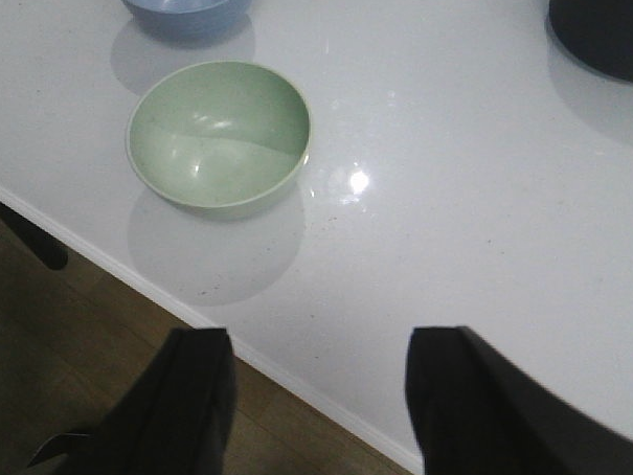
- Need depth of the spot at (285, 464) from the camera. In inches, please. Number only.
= 38.8
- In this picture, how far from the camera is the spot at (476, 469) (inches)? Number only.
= 2.9
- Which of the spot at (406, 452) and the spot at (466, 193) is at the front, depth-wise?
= spot at (406, 452)
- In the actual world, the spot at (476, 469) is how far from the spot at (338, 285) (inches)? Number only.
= 12.0
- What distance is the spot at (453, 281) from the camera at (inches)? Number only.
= 15.0
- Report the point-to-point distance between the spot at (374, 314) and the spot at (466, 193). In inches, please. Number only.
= 5.1
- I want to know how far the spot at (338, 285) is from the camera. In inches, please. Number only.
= 14.9
